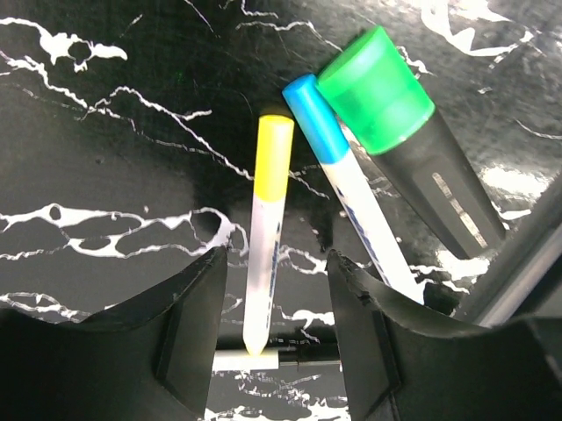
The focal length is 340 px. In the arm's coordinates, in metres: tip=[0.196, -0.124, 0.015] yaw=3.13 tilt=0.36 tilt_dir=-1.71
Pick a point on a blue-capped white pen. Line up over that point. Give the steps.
Blue-capped white pen: at (347, 189)
Going straight down, the gripper lands at: (277, 258)
Gap right in the image ≈ 0.027 m
Gap up in the image ≈ 0.034 m
Image right, in the arm's axes = (cos(yaw), sin(yaw)) = (cos(3.13), sin(3.13)) = (-1.000, 0.012)
Image up, in the arm's axes = (-sin(yaw), cos(yaw)) = (-0.012, -1.000)
Move = gap right * image right + gap up * image up = 0.027 * (-1.000, 0.012) + 0.034 * (-0.012, -1.000) = (-0.027, -0.034) m
Goal = tip + move = (0.196, -0.124) + (-0.027, -0.034) = (0.169, -0.158) m
Distance to move = sqrt((-0.027)^2 + (-0.034)^2) = 0.043 m
Lined up already (within 0.02 m)? 0.043 >= 0.02, so no
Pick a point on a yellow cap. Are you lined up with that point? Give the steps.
Yellow cap: at (273, 158)
Going straight down, the gripper lands at: (277, 258)
Gap right in the image ≈ -0.003 m
Gap up in the image ≈ 0.047 m
Image right, in the arm's axes = (cos(yaw), sin(yaw)) = (cos(3.13), sin(3.13)) = (-1.000, 0.012)
Image up, in the arm's axes = (-sin(yaw), cos(yaw)) = (-0.012, -1.000)
Move = gap right * image right + gap up * image up = -0.003 * (-1.000, 0.012) + 0.047 * (-0.012, -1.000) = (0.002, -0.047) m
Goal = tip + move = (0.196, -0.124) + (0.002, -0.047) = (0.198, -0.171) m
Distance to move = sqrt(0.002^2 + (-0.047)^2) = 0.047 m
Lined up (within 0.02 m)? 0.047 >= 0.02, so no
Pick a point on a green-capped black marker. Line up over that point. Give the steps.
Green-capped black marker: at (413, 140)
Going straight down, the gripper lands at: (277, 258)
Gap right in the image ≈ 0.044 m
Gap up in the image ≈ 0.056 m
Image right, in the arm's axes = (cos(yaw), sin(yaw)) = (cos(3.13), sin(3.13)) = (-1.000, 0.012)
Image up, in the arm's axes = (-sin(yaw), cos(yaw)) = (-0.012, -1.000)
Move = gap right * image right + gap up * image up = 0.044 * (-1.000, 0.012) + 0.056 * (-0.012, -1.000) = (-0.045, -0.055) m
Goal = tip + move = (0.196, -0.124) + (-0.045, -0.055) = (0.151, -0.179) m
Distance to move = sqrt((-0.045)^2 + (-0.055)^2) = 0.071 m
Lined up already (within 0.02 m)? 0.071 >= 0.02, so no
